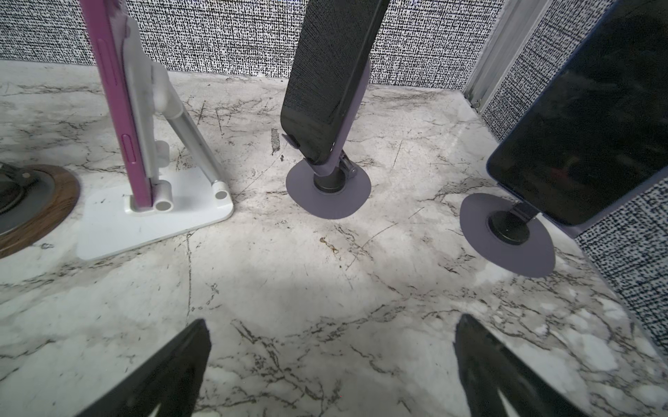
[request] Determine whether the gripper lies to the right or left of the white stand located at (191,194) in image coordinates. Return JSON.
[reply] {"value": "right"}
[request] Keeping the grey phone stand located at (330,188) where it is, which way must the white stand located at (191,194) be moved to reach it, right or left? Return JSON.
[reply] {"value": "right"}
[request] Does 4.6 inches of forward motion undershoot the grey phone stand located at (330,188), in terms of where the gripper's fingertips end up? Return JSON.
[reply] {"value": true}
